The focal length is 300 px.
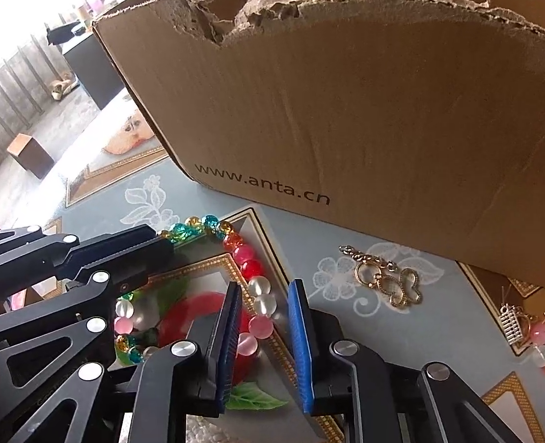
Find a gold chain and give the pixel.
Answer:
[390,280]

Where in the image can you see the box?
(405, 116)

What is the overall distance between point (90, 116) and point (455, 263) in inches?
65.30

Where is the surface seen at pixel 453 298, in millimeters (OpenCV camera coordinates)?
(59, 25, 83)

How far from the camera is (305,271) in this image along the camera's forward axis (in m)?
0.101

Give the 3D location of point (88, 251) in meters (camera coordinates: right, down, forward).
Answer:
(-0.064, 0.011, 0.091)

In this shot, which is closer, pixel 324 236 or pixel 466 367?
pixel 466 367

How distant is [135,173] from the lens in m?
0.151

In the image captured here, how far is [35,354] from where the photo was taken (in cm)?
5.1

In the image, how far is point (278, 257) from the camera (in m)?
0.106

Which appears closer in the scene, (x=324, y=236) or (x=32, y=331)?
(x=32, y=331)

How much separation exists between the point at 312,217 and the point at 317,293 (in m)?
0.030

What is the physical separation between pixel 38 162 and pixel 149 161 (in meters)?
1.440

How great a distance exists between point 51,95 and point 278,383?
2578 mm

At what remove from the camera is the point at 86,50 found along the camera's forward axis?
39.56 inches

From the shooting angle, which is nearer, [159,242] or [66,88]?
[159,242]

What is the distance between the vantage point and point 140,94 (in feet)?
0.332

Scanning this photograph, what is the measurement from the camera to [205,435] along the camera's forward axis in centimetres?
7.5

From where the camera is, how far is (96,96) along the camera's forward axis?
3.882ft
